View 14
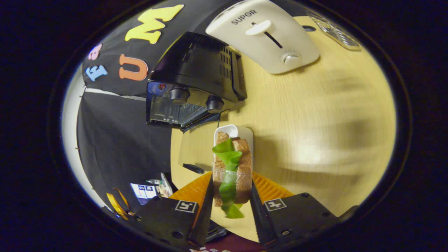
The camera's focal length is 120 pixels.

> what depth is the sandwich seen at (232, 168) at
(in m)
0.109 m
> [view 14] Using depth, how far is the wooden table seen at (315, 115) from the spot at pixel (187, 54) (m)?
0.248 m
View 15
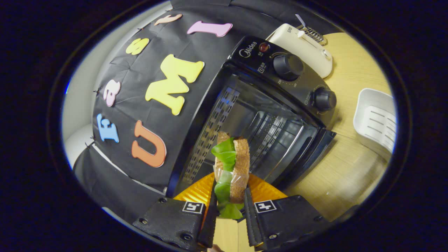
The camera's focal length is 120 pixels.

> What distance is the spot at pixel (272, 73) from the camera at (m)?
0.093 m
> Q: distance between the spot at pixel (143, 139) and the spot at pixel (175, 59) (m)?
0.588 m
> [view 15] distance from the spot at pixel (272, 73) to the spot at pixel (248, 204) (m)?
0.136 m
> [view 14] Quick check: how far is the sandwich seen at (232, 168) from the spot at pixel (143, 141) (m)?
1.272 m
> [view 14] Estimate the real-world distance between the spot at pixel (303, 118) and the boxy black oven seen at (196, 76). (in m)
0.186 m
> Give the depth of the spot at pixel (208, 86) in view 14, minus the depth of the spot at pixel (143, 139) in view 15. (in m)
-0.393 m
